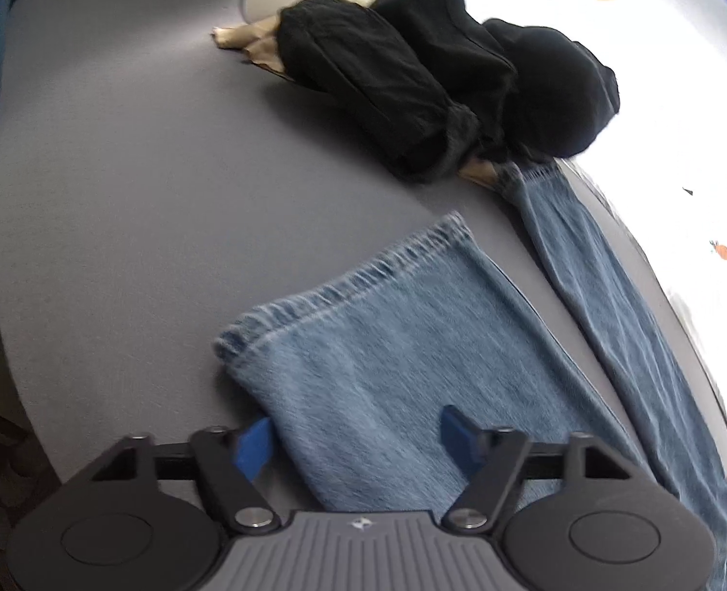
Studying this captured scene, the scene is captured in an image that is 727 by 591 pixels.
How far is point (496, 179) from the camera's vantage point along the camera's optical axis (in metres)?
0.362

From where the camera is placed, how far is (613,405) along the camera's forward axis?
283 millimetres

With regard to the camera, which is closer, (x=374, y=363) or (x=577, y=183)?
(x=374, y=363)

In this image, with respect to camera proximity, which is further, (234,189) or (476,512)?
(234,189)

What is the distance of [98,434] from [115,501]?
107mm

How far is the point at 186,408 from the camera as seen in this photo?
0.152 m

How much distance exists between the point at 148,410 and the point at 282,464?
0.071 m

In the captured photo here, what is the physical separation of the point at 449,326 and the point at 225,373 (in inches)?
5.73

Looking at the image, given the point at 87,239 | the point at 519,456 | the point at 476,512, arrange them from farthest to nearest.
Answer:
the point at 87,239
the point at 519,456
the point at 476,512

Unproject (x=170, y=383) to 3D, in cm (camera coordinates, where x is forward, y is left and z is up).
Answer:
(15.5, 9.5, -4.2)

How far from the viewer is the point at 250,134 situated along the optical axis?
0.904ft

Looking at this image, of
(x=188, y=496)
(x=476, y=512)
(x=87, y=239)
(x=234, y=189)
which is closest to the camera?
(x=476, y=512)

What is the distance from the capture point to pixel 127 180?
0.206 metres

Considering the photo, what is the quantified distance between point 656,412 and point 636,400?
3.23 inches

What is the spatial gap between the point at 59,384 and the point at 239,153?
20.9 centimetres

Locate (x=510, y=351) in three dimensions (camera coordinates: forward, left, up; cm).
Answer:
(25.0, -10.9, -4.0)

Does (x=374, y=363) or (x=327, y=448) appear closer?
(x=327, y=448)

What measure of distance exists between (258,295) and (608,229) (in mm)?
578

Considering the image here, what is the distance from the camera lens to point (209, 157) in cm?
24.5

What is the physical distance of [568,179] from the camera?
0.539 metres

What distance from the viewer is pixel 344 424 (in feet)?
0.533

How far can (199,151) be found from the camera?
24.4 centimetres

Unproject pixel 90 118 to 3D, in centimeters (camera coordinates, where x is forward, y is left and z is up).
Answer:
(22.3, 23.9, 16.5)
